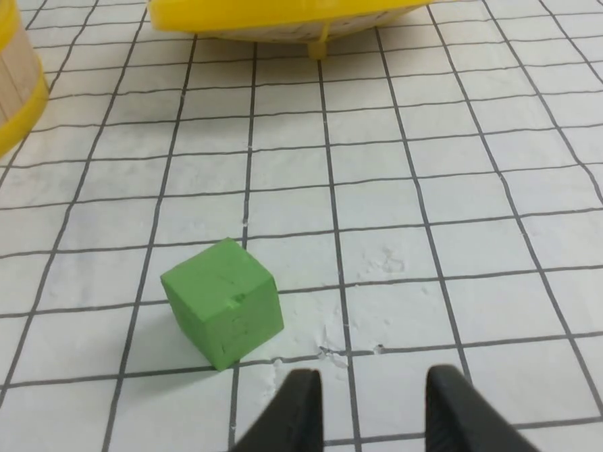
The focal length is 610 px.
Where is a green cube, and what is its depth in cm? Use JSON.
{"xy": [222, 313], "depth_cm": 21.5}
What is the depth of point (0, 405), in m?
0.233
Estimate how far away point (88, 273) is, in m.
0.282
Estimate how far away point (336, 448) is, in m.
0.214
